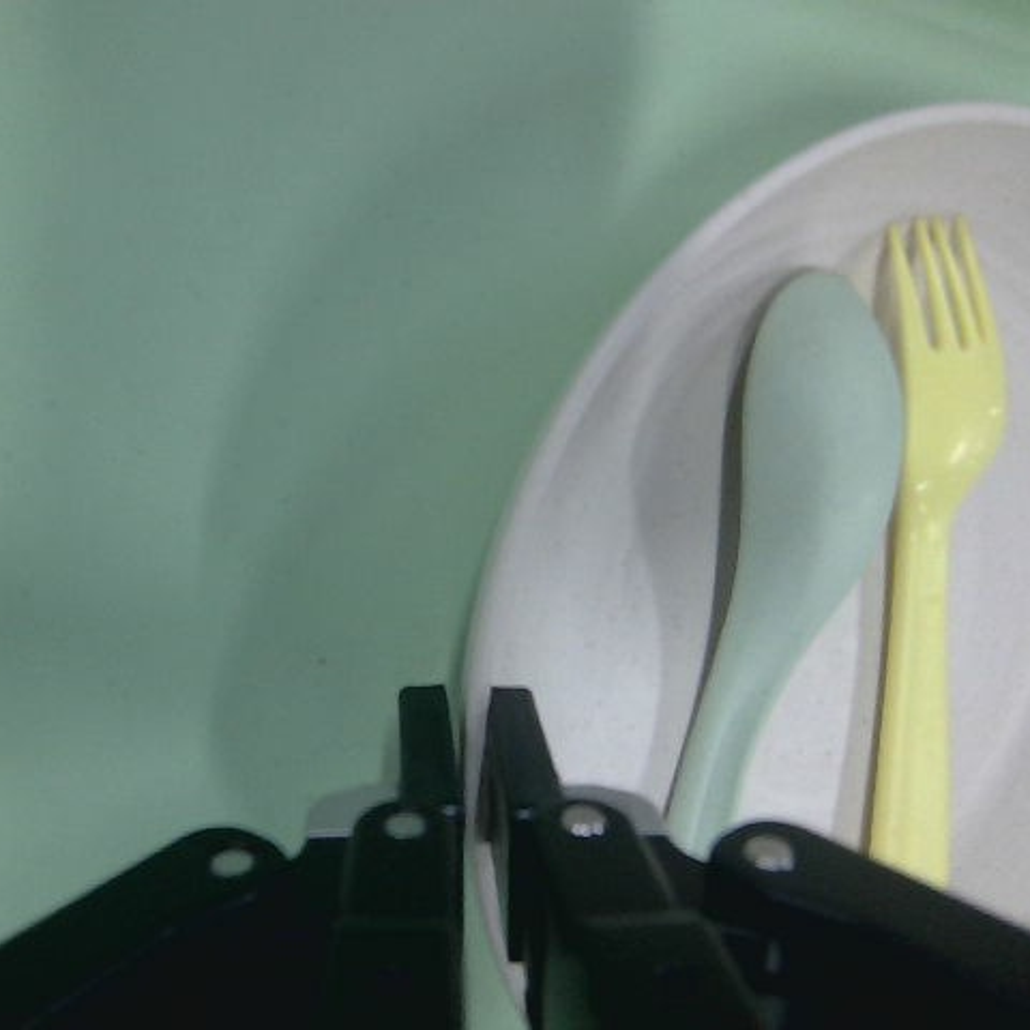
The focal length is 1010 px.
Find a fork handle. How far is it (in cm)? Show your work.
Position in the image: (908, 820)
Edge pixels: (883, 695), (947, 695)
Span in pixels = 947 − 883 = 64 px
Physical span ≈ 1.4 cm
Distance = focal length × physical span ÷ span in pixels = 1010 × 1.4 ÷ 64 = 22.1 cm
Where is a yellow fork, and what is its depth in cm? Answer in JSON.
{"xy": [943, 327], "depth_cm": 18.7}
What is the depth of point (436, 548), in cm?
18.0
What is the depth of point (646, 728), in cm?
19.3
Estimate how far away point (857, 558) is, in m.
0.177
